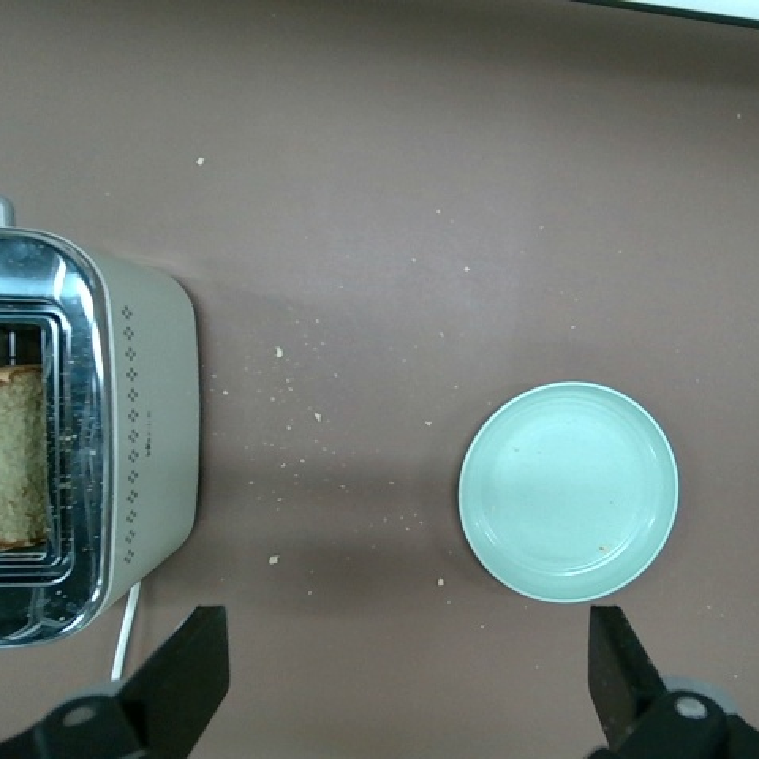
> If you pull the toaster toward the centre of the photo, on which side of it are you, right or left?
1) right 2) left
1)
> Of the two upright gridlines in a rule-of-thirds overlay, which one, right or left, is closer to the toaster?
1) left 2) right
1)
